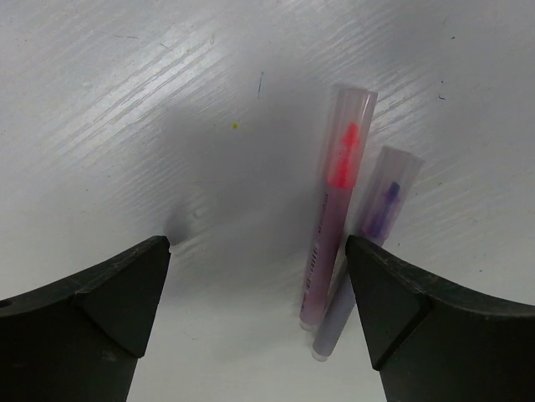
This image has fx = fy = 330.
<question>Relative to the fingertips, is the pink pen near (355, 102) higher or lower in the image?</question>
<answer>In the image, the pink pen near (355, 102) appears higher than the fingertips.</answer>
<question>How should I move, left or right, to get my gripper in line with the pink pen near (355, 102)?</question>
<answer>Going by the photo, right.</answer>
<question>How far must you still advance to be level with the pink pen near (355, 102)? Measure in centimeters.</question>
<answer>Approximately 3.1 cm.</answer>
